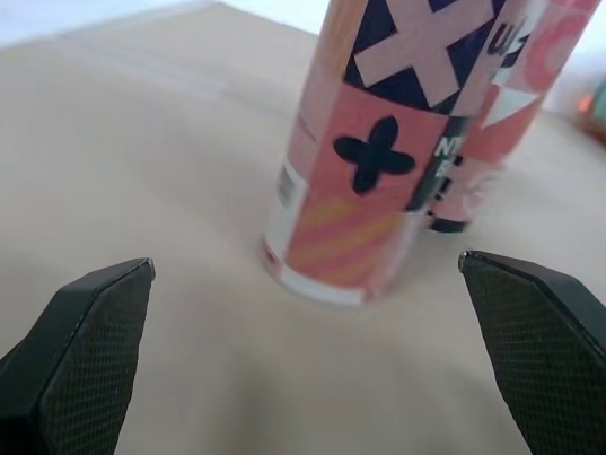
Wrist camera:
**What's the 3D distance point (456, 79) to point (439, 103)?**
9 millimeters

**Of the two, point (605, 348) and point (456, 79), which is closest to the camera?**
point (605, 348)

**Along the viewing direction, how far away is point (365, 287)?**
191 millimeters

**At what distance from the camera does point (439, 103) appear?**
146 millimeters

